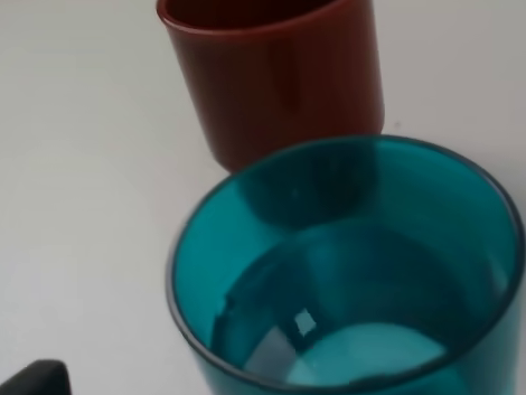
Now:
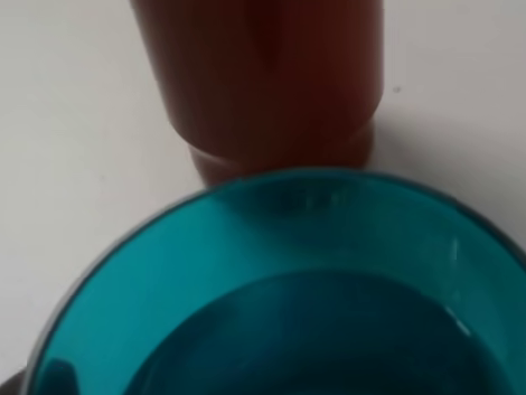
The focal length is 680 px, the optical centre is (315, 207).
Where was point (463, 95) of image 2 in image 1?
[455, 123]
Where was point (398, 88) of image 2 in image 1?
[399, 122]
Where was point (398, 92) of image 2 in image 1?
[399, 126]
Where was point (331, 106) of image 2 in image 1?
[342, 131]
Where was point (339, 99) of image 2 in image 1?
[348, 124]
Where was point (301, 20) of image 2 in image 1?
[313, 60]
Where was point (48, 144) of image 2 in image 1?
[104, 191]
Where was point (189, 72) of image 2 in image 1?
[225, 110]
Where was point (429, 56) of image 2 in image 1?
[423, 94]
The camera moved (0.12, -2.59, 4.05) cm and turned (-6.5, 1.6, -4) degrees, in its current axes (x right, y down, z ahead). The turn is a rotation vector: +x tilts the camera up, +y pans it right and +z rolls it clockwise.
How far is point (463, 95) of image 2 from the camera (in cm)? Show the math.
Match in image 1: (455, 123)
Lens distortion: small
Without the rotation = (455, 123) rotated by (6.5, -1.6, 4) degrees = (446, 54)
Shift in y = 54 - 95 = -41 px
Pixels from centre = 54 - 207 = -153 px
Depth = (focal length * move down - pixels from centre * move ahead) / shift = (680 * (-2.59) - (-153) * 4.05) / (-41) = (-1761.2 - (-619.65)) / (-41) = -1141.55 / (-41) = 27.8 cm
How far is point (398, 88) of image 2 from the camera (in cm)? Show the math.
Match in image 1: (399, 122)
Lens distortion: small
Without the rotation = (399, 122) rotated by (6.5, -1.6, 4) degrees = (390, 48)
Shift in y = 48 - 88 = -40 px
Pixels from centre = 48 - 207 = -159 px
Depth = (focal length * move down - pixels from centre * move ahead) / shift = (680 * (-2.59) - (-159) * 4.05) / (-40) = (-1761.2 - (-643.95)) / (-40) = -1117.25 / (-40) = 27.9 cm
